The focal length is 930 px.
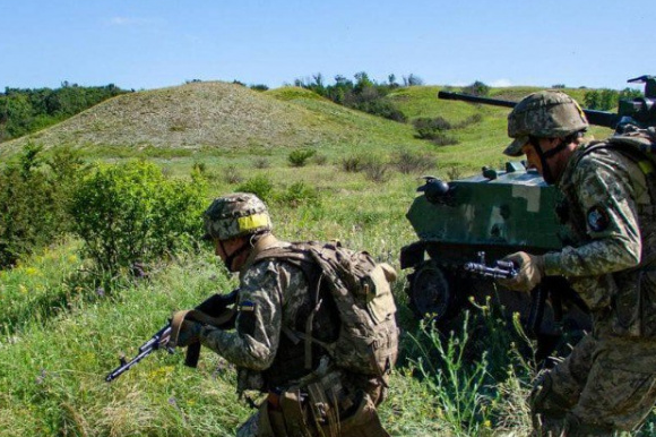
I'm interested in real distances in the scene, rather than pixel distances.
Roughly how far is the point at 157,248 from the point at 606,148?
26.5 ft

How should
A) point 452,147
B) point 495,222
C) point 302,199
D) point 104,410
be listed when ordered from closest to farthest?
point 104,410
point 495,222
point 302,199
point 452,147

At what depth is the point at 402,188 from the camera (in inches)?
922

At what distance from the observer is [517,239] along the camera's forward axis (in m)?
8.16

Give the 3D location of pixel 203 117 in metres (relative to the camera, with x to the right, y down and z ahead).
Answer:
(-6.25, -5.04, 46.39)

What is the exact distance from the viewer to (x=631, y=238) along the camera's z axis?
355cm

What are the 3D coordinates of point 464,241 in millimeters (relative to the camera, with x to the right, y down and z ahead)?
(1201, 215, 8575)

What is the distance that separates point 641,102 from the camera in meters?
5.02

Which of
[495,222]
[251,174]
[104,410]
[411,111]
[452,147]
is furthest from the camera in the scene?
[411,111]

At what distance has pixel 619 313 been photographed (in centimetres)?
367

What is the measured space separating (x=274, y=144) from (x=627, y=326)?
39267 mm

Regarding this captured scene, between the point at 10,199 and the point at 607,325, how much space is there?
57.6 feet

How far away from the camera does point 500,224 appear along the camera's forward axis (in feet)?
27.2

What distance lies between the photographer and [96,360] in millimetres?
7360

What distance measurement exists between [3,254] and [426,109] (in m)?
39.3

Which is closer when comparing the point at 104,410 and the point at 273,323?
the point at 273,323

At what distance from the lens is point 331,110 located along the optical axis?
53.7 m

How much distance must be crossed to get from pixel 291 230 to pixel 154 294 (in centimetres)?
351

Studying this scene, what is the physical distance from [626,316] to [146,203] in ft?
26.8

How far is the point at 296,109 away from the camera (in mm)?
51401

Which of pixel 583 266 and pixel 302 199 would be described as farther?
pixel 302 199

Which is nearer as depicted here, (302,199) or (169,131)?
(302,199)

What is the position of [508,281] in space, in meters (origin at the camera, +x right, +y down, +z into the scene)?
(0.68, 0.24, 3.68)
